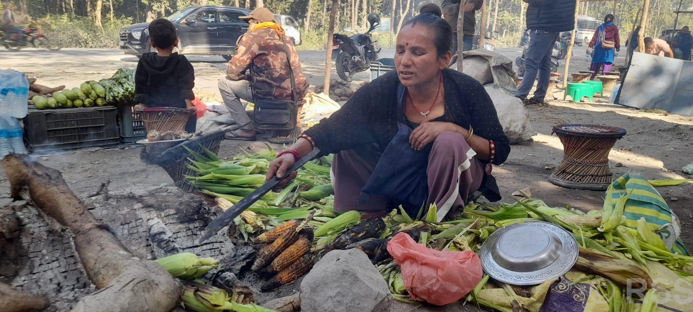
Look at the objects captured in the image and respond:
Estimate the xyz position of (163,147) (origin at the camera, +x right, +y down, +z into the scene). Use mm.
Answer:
(-1598, -78, 3951)

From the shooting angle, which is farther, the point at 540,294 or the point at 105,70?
the point at 105,70

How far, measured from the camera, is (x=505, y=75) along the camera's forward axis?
20.4 ft

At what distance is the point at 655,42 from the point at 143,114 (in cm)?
1193

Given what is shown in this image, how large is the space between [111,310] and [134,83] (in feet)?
13.1

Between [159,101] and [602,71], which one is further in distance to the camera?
[602,71]

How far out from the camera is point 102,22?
25719 millimetres

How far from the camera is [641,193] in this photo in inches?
99.2

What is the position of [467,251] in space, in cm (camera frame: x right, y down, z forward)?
(56, 44, 209)

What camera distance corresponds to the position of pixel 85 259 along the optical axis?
71.7 inches

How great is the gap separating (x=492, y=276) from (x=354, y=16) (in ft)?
89.7

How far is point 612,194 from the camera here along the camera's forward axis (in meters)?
2.70

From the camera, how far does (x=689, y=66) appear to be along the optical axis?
24.9 ft

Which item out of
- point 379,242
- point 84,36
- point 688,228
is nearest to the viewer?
point 379,242

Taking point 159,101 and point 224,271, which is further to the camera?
point 159,101

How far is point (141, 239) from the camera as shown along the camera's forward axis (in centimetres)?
221

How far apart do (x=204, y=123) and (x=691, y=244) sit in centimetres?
522

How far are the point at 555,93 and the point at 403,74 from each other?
352 inches

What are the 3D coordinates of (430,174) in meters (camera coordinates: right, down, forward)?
(0.48, 0.11, 2.58)

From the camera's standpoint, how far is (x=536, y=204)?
9.65 feet

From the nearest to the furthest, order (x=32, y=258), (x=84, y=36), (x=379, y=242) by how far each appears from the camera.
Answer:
(x=32, y=258), (x=379, y=242), (x=84, y=36)

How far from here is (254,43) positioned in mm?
5527

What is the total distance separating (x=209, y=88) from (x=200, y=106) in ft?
11.3
